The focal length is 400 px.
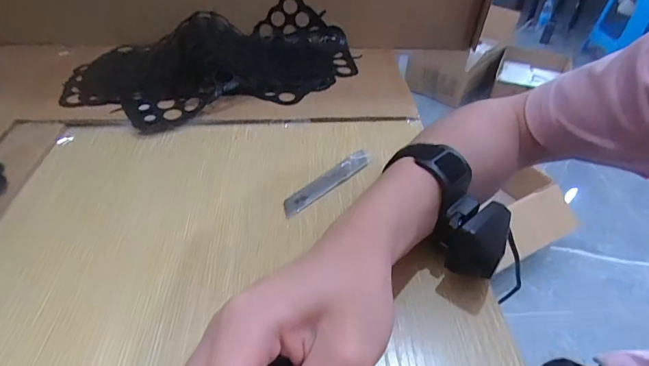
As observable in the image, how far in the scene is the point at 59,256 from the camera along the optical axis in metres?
0.290

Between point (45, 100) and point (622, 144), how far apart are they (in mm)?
537

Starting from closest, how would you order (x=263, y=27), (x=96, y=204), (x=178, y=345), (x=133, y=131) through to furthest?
(x=178, y=345) < (x=96, y=204) < (x=133, y=131) < (x=263, y=27)

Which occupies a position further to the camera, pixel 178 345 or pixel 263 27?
pixel 263 27

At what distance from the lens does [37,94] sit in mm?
437

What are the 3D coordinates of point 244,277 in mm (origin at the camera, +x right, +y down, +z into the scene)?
(-56, 67, 279)

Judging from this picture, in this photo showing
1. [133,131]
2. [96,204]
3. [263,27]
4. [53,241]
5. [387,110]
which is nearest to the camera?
[53,241]

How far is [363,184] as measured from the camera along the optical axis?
0.359 meters

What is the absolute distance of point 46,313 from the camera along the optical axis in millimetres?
257

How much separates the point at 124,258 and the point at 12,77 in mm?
324

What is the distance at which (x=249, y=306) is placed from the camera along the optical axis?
0.499ft

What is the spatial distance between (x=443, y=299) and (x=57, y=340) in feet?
0.808

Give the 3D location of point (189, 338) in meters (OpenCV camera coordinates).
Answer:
(-0.083, 0.095, 0.243)

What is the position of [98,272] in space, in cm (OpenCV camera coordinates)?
(-15.9, 6.3, 27.9)

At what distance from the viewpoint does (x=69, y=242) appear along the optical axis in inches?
11.82

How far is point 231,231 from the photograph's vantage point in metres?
0.313

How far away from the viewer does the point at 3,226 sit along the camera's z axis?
30.4 centimetres

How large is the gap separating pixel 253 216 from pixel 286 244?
0.043 metres

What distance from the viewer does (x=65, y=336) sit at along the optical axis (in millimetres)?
245

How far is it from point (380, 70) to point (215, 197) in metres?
0.273

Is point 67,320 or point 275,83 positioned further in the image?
point 275,83

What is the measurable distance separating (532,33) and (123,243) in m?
2.776
